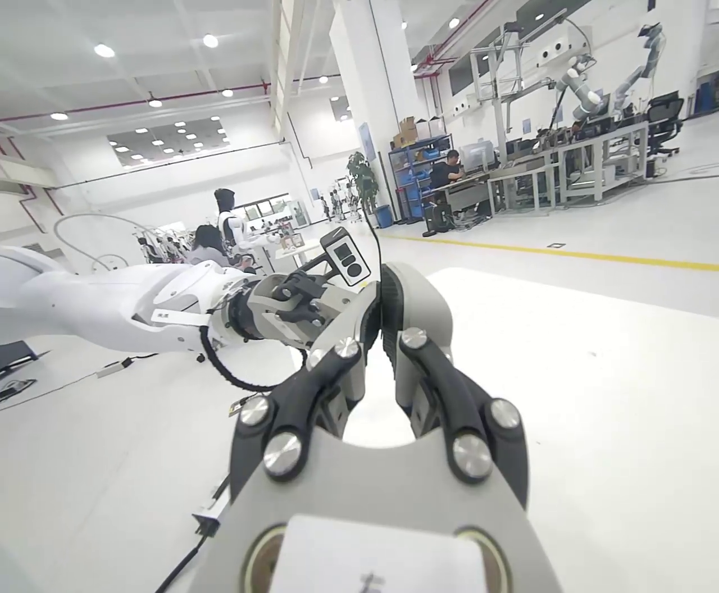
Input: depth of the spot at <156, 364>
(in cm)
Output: 249.8 cm
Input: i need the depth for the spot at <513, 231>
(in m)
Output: 2.971 m
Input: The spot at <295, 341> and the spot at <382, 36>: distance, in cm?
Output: 488.7 cm
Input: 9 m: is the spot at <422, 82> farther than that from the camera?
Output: no
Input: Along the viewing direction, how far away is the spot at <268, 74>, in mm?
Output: 5924 mm
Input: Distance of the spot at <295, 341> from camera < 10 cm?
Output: no
